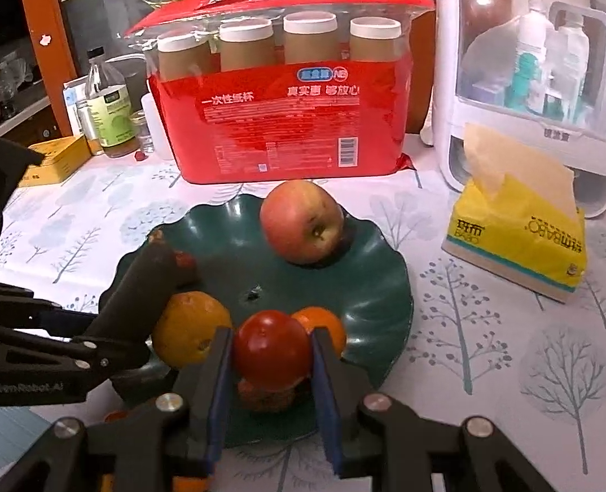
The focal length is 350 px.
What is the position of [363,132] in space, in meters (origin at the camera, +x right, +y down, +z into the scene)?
(0.069, -0.127, 0.368)

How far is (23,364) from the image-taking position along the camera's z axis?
98mm

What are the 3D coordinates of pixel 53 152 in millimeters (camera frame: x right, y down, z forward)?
(-439, -170, 480)

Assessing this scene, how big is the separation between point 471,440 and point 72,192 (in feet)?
1.870

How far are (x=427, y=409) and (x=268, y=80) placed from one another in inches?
12.65

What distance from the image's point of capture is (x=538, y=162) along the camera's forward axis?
27.2 centimetres

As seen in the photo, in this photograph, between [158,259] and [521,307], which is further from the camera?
[521,307]

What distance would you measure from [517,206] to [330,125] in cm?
21.1

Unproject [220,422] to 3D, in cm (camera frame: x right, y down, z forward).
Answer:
(-2.1, 4.7, 8.0)

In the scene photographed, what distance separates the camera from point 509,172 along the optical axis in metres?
0.260

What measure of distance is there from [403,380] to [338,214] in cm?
13.7

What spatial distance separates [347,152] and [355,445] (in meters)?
0.354

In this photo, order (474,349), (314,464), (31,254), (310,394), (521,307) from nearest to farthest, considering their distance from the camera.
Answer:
(314,464) < (310,394) < (474,349) < (521,307) < (31,254)

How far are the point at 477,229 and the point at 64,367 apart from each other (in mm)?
303

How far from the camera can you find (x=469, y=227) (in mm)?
275

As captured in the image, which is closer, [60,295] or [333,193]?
[60,295]

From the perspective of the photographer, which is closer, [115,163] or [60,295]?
[60,295]

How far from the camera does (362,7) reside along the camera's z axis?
0.947ft

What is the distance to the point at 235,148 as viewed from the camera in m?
0.379

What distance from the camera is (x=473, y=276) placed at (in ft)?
0.926

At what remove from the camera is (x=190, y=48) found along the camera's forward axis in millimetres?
298

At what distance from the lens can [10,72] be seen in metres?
1.021

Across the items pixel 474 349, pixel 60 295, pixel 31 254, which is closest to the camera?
pixel 474 349
